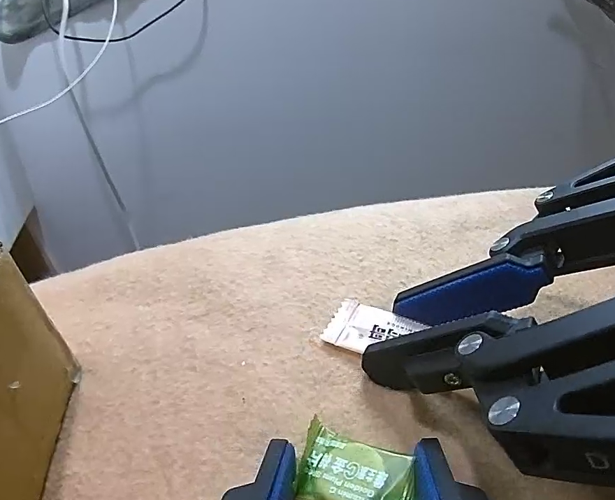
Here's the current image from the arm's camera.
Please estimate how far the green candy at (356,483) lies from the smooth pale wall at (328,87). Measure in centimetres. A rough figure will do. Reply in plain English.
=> The distance of the green candy at (356,483) from the smooth pale wall at (328,87) is about 54cm.
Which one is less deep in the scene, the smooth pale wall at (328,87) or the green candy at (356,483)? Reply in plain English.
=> Comparing how far the smooth pale wall at (328,87) and the green candy at (356,483) are from the camera, the nearer is the green candy.
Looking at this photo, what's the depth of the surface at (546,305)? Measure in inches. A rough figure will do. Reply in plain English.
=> From the lens, the surface at (546,305) is about 6in away.
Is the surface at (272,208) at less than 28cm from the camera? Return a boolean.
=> false
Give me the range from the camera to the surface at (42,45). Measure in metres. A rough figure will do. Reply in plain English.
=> The surface at (42,45) is at a depth of 0.44m.
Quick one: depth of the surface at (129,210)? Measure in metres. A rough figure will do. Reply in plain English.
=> Seen from the camera, the surface at (129,210) lies at a depth of 0.62m.
